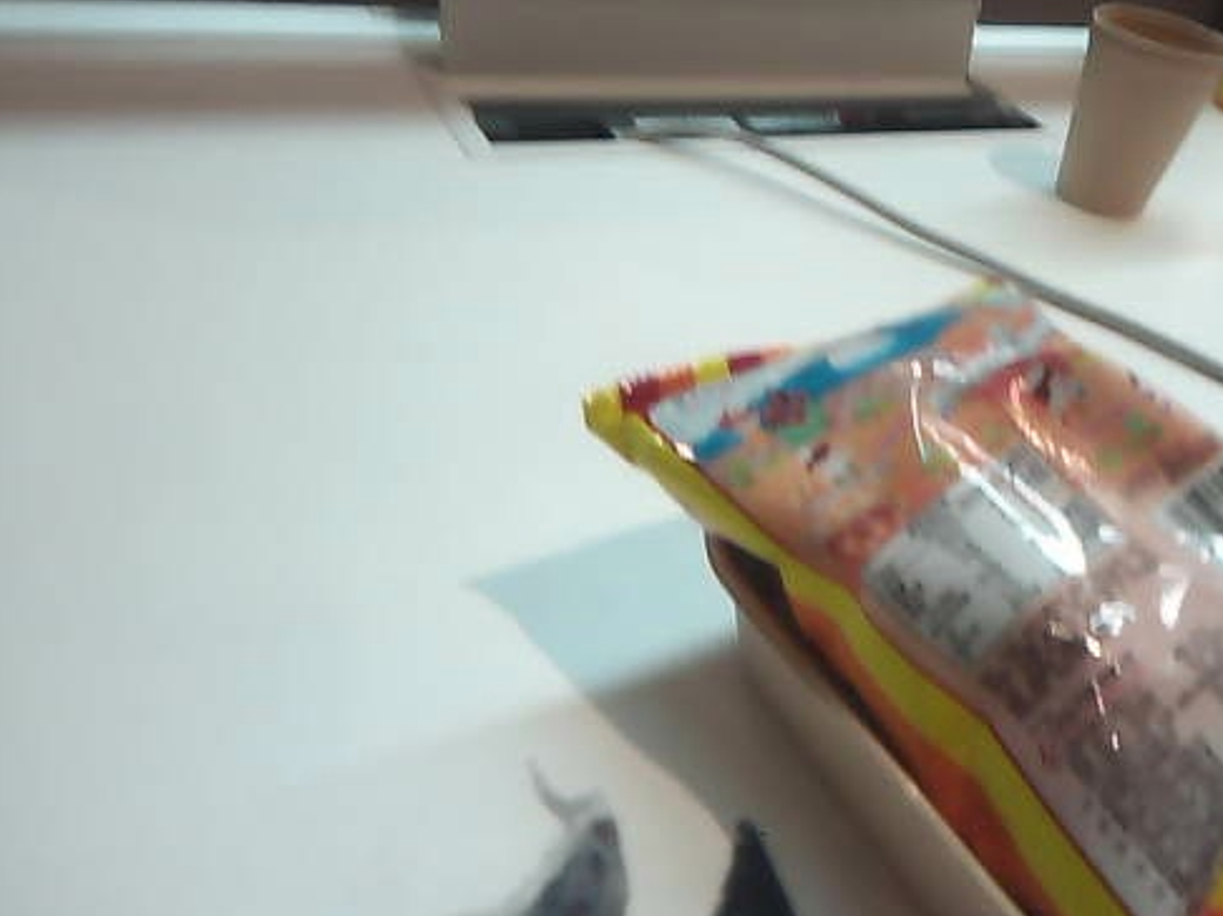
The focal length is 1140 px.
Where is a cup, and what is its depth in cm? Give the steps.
Position in the image: (1153, 64)
Endpoints: (1123, 216), (1167, 12)
Span in pixels = √((1167 - 1123)² + (216 - 12)²) = 209 px
Physical span ≈ 11.6 cm
Distance = focal length · physical span / span in pixels = 1140 · 11.6 / 209 = 63.3 cm
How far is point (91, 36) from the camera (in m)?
0.59
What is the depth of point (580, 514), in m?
0.37
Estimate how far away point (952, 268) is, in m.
0.57
